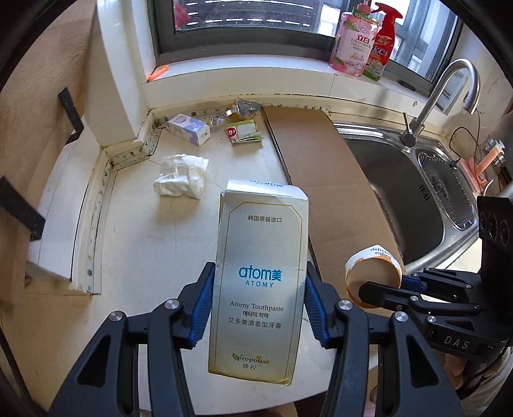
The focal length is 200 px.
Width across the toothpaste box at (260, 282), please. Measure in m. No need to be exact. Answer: 0.05 m
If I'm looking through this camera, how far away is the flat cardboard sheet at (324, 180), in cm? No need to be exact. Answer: 33 cm
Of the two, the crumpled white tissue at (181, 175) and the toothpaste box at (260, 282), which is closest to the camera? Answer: the toothpaste box
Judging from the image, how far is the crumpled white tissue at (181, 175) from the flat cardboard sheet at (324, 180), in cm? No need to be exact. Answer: 23 cm
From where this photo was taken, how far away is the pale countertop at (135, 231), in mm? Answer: 270 mm
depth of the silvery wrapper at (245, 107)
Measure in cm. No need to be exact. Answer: 35 cm
